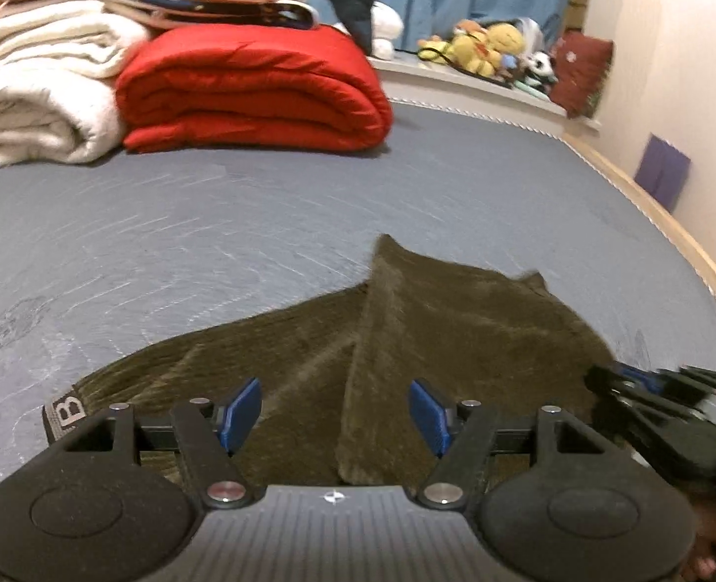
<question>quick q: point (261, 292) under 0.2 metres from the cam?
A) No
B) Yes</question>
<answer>A</answer>
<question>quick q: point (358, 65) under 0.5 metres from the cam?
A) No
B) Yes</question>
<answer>A</answer>
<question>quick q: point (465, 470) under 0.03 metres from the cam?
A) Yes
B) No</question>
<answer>B</answer>
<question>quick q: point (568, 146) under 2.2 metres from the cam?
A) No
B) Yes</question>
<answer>B</answer>
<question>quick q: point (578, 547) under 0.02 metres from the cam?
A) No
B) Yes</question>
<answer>A</answer>
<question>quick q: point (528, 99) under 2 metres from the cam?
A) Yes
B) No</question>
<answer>A</answer>
